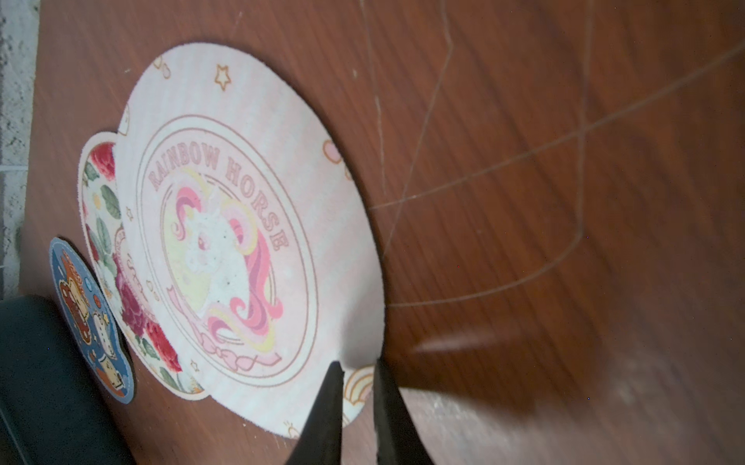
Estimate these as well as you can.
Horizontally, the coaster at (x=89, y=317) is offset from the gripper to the left.
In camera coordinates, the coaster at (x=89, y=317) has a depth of 27.8 cm.
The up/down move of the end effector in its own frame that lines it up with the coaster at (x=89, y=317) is 11.5 cm down.
